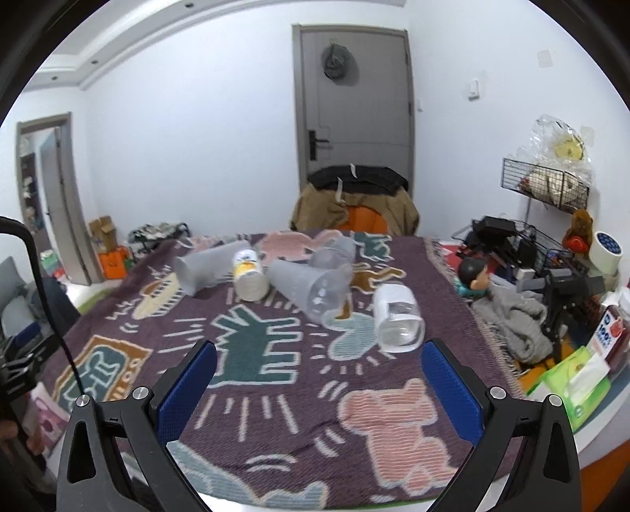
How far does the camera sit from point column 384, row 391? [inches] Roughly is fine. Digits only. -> 10
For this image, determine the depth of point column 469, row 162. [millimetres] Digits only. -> 924
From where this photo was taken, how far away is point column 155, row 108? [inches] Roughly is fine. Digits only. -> 55
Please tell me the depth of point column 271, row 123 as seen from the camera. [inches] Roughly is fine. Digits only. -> 61
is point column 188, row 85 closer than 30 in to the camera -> No
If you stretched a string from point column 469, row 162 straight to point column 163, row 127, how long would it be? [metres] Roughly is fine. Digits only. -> 2.25
